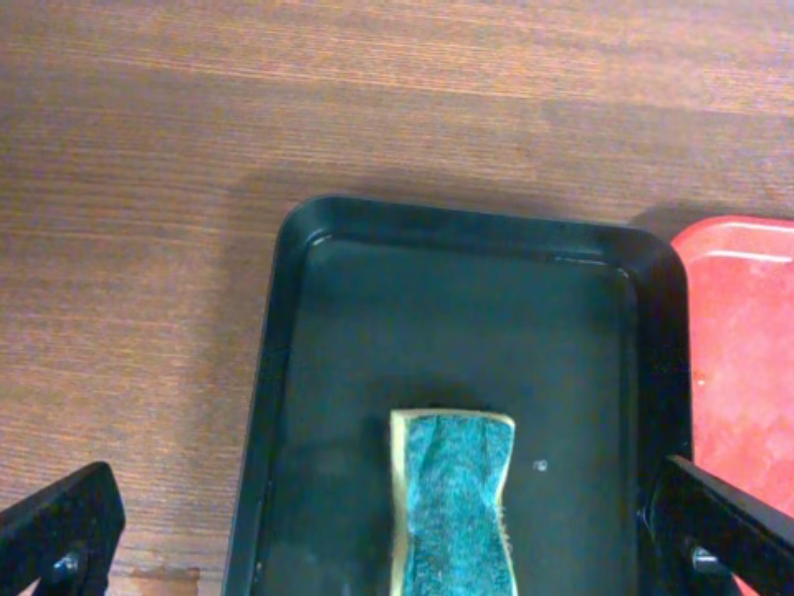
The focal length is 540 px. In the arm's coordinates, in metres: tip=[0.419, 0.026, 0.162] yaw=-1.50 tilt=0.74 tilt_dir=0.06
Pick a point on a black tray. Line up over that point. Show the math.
Black tray: pixel (450, 308)
Spot straight below the gripper: (382, 467)
Gap right in the picture ~ 0.035 m
Gap up in the picture ~ 0.079 m
Picture right, in the arm's axes = (cos(yaw), sin(yaw)) = (cos(-1.50), sin(-1.50)) = (0.071, -0.997)
Picture up, in the arm's axes = (-sin(yaw), cos(yaw)) = (0.997, 0.071)
Move = gap right * picture right + gap up * picture up = 0.035 * (0.071, -0.997) + 0.079 * (0.997, 0.071) = (0.081, -0.029) m
Target = tip + move = (0.419, 0.026) + (0.081, -0.029) = (0.500, -0.003) m
Length of the move = sqrt(0.081**2 + (-0.029)**2) = 0.086 m
Lined up before moving (within 0.02 m)? 0.086 >= 0.02, so no
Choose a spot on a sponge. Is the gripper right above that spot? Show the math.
Sponge: pixel (450, 444)
Spot straight below the gripper: (382, 467)
Gap right in the picture ~ 0.030 m
Gap up in the picture ~ 0.010 m
Picture right, in the arm's axes = (cos(yaw), sin(yaw)) = (cos(-1.50), sin(-1.50)) = (0.071, -0.997)
Picture up, in the arm's axes = (-sin(yaw), cos(yaw)) = (0.997, 0.071)
Move = gap right * picture right + gap up * picture up = 0.030 * (0.071, -0.997) + 0.010 * (0.997, 0.071) = (0.012, -0.029) m
Target = tip + move = (0.419, 0.026) + (0.012, -0.029) = (0.431, -0.003) m
Length of the move = sqrt(0.012**2 + (-0.029)**2) = 0.031 m
Lined up (within 0.02 m)? 0.031 >= 0.02, so no
